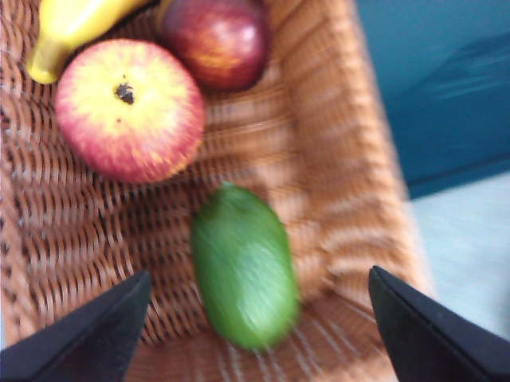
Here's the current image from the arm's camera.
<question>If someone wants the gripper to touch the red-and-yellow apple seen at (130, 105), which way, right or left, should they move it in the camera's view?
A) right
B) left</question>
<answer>B</answer>
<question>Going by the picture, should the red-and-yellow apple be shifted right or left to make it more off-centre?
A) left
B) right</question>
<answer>A</answer>
